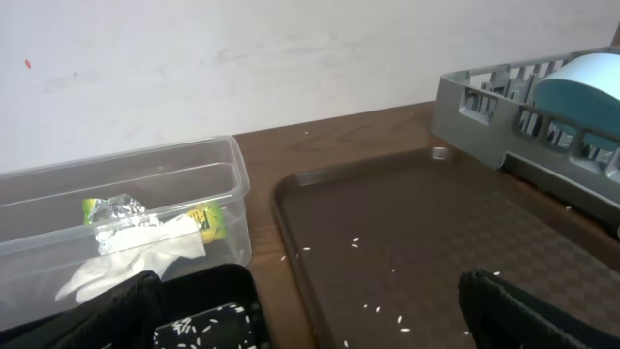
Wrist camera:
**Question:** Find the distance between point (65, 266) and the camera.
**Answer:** approx. 243mm

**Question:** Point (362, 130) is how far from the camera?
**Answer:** approx. 596mm

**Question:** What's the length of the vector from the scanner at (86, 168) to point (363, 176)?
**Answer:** not visible

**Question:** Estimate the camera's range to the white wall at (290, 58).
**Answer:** approx. 573mm

